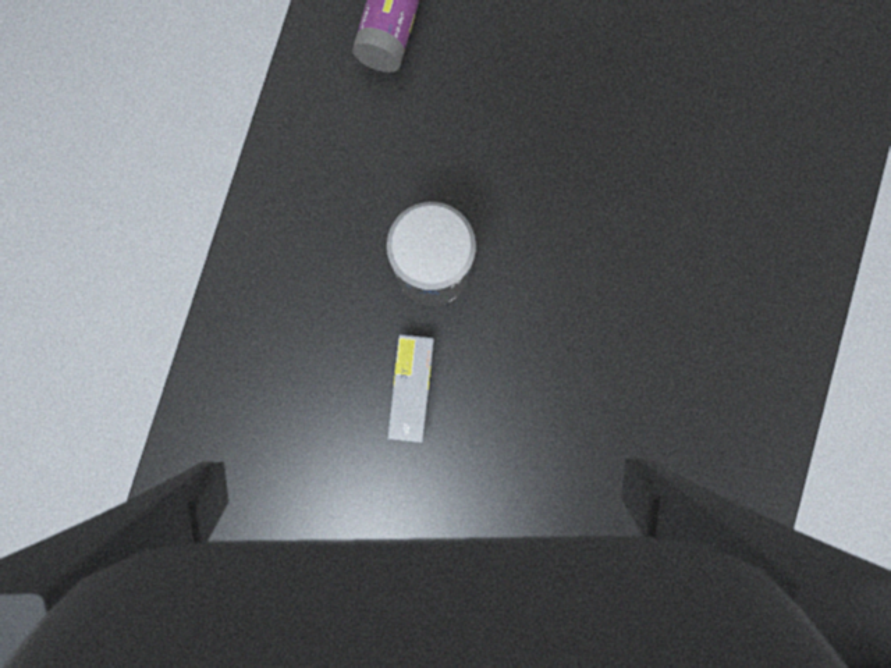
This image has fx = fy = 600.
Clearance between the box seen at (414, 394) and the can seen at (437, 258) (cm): 3.1
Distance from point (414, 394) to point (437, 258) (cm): 13.9
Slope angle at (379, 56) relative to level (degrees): 90
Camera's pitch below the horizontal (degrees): 86
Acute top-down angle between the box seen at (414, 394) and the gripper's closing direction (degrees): 84
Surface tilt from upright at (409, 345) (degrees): 90
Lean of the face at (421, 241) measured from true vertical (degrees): 90
